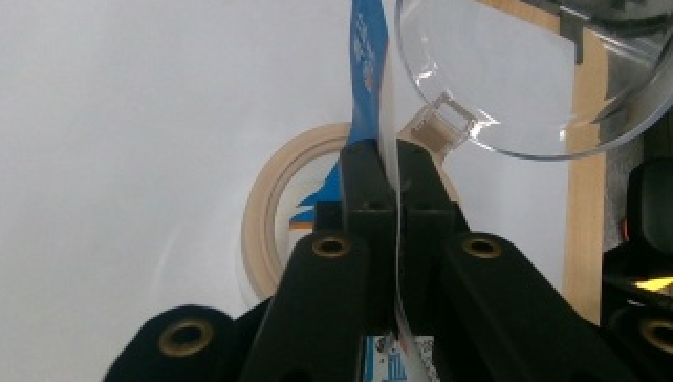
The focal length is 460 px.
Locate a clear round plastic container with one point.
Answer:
(544, 45)

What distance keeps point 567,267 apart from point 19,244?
0.994 ft

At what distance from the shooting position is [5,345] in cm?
20.1

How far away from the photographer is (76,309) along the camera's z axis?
0.693 ft

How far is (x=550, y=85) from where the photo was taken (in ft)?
1.05

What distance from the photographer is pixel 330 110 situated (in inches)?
10.64

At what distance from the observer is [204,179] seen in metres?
0.24

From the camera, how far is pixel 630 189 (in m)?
0.39

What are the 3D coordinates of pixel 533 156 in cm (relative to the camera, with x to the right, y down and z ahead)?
(6.3, -1.1, 14.3)

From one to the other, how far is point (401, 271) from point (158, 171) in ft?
0.60

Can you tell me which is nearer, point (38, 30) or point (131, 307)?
point (131, 307)

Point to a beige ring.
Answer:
[273, 198]

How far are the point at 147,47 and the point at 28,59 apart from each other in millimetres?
58

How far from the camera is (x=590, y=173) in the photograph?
0.32 metres

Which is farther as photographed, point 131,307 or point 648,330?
point 131,307

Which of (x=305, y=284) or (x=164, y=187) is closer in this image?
(x=305, y=284)

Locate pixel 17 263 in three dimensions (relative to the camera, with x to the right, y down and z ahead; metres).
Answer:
(-0.145, 0.033, 0.211)

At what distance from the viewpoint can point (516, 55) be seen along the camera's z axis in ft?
1.05

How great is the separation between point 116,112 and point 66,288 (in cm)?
9.1
